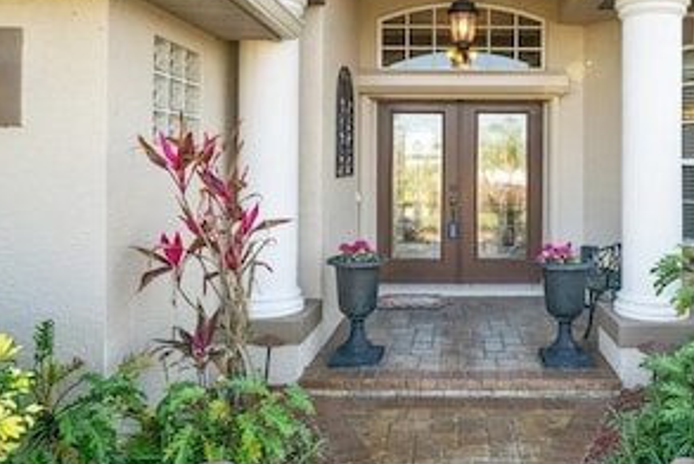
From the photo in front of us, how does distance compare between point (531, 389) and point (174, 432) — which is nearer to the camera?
point (174, 432)

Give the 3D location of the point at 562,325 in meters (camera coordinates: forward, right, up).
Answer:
(5.45, 1.87, -0.80)

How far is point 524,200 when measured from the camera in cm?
803

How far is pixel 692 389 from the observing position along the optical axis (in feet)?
12.2

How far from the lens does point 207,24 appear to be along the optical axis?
5.00 m

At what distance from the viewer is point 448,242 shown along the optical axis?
8.25m

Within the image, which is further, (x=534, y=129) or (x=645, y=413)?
(x=534, y=129)

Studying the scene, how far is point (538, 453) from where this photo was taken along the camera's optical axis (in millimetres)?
4173

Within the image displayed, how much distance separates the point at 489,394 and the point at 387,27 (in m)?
4.83

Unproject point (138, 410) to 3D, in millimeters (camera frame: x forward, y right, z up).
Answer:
(3597, -981, -862)

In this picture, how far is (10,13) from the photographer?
3.89m

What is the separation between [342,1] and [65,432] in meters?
4.88

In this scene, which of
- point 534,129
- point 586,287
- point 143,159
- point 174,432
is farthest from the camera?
point 534,129

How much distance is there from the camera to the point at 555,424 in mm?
4557

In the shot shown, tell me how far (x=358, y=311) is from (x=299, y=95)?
6.37 feet

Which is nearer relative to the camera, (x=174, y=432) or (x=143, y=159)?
(x=174, y=432)

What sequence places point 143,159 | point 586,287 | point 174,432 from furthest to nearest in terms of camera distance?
point 586,287 → point 143,159 → point 174,432

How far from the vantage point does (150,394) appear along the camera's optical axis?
4.86 m

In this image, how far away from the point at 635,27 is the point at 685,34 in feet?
4.85

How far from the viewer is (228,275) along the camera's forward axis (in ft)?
14.2

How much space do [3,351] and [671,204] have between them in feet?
14.9

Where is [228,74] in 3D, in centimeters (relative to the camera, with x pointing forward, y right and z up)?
(585, -98, 139)

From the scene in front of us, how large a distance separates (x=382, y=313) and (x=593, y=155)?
3157 millimetres
